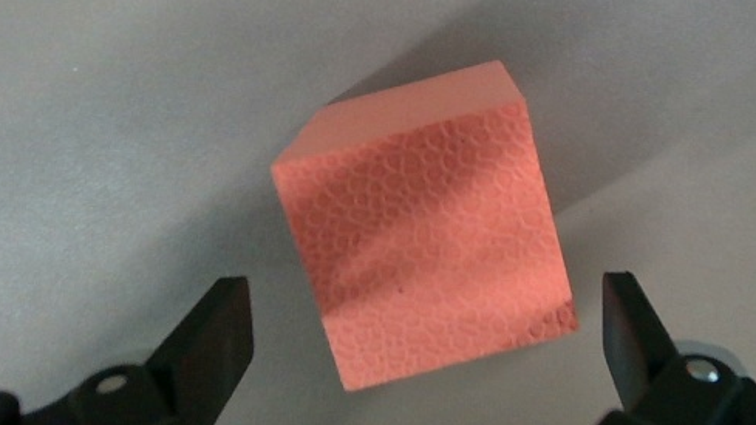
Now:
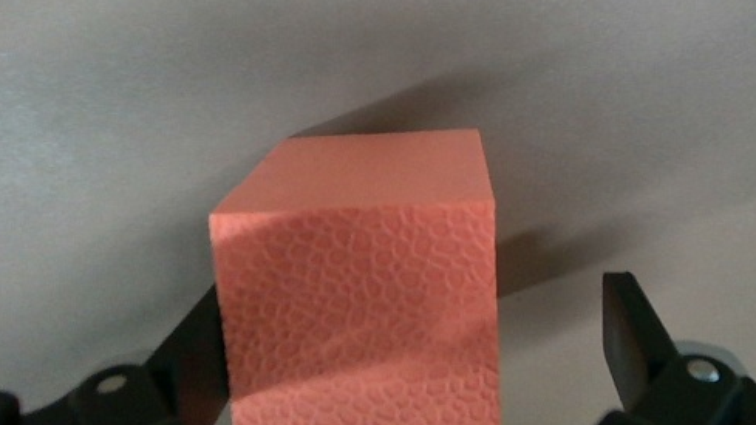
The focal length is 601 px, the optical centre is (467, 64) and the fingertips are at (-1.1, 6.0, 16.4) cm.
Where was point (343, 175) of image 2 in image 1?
[387, 118]
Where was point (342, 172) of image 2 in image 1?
[385, 116]
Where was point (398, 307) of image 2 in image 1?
[457, 216]
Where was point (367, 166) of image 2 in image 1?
[406, 109]
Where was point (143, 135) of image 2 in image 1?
[184, 133]
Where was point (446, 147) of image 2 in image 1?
[472, 77]
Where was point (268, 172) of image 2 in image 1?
[313, 130]
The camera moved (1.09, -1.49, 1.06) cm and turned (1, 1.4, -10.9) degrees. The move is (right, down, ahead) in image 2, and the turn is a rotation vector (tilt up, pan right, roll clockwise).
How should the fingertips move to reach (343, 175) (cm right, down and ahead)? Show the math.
Same point in image 1: (387, 118)
Lens distortion: small
Without the rotation = (387, 118) rotated by (-1, -1.4, 10.9) degrees = (362, 111)
Shift in y = 111 − 175 = -64 px
Pixels from centre = 111 − 64 = 47 px
Depth = (focal length × move down − pixels from centre × move ahead) ÷ shift = (601 × (-1.49) − 47 × 1.06) ÷ (-64) = (-895.49 − 49.82) ÷ (-64) = -945.31 ÷ (-64) = 14.8 cm
Right of the camera = (x − centre x) × depth ÷ focal length = (343 − 467) × 14.8 ÷ 601 = -3.1 cm
Down from the camera = (y − centre y) × depth ÷ focal length = (175 − 64) × 14.8 ÷ 601 = 2.7 cm
Offset = (right, down, depth) − fingertips = (-3.1, 2.7, 14.8) − (-1.1, 6.0, 16.4) = (-2.0, -3.3, -1.6) cm
Would the fingertips close on that exact spot? no
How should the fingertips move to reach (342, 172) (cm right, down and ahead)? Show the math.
Same point in image 1: (385, 116)
Lens distortion: small
Without the rotation = (385, 116) rotated by (-1, -1.4, 10.9) degrees = (361, 109)
Shift in y = 109 − 172 = -63 px
Pixels from centre = 109 − 64 = 45 px
Depth = (focal length × move down − pixels from centre × move ahead) ÷ shift = (601 × (-1.49) − 45 × 1.06) ÷ (-63) = (-895.49 − 47.7) ÷ (-63) = -943.19 ÷ (-63) = 15.0 cm
Right of the camera = (x − centre x) × depth ÷ focal length = (342 − 467) × 15.0 ÷ 601 = -3.1 cm
Down from the camera = (y − centre y) × depth ÷ focal length = (172 − 64) × 15.0 ÷ 601 = 2.7 cm
Offset = (right, down, depth) − fingertips = (-3.1, 2.7, 15.0) − (-1.1, 6.0, 16.4) = (-2.0, -3.3, -1.4) cm
Would the fingertips close on that exact spot? no
